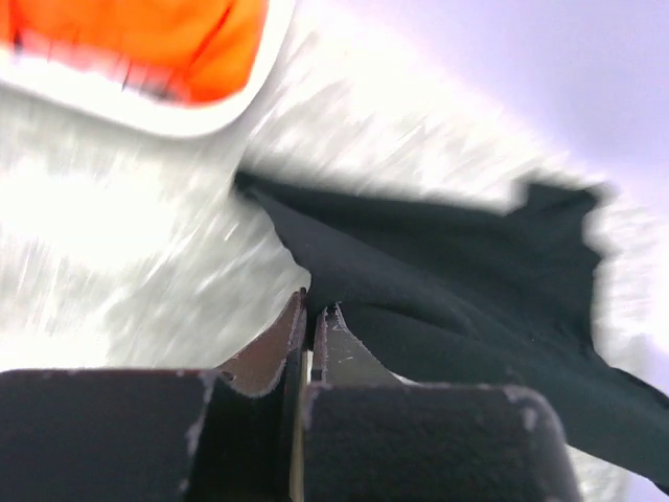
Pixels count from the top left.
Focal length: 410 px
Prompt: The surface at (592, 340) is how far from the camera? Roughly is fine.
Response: The depth of the surface at (592, 340) is 607 mm.

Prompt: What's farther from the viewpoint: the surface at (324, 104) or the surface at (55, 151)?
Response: Between the surface at (55, 151) and the surface at (324, 104), the one that lies farther from the camera is the surface at (324, 104).

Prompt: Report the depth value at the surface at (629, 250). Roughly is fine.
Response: The camera's distance to the surface at (629, 250) comes out to 733 mm.

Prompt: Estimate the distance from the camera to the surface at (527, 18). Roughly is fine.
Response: The camera's distance to the surface at (527, 18) comes out to 409 mm.

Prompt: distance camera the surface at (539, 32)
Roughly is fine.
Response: Seen from the camera, the surface at (539, 32) lies at a depth of 422 mm.

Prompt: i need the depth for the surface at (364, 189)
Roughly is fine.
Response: Along the camera's viewing axis, the surface at (364, 189) is 496 mm out.

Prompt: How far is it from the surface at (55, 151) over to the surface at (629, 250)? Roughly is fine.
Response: A string stretched from the surface at (55, 151) to the surface at (629, 250) would measure 873 mm.

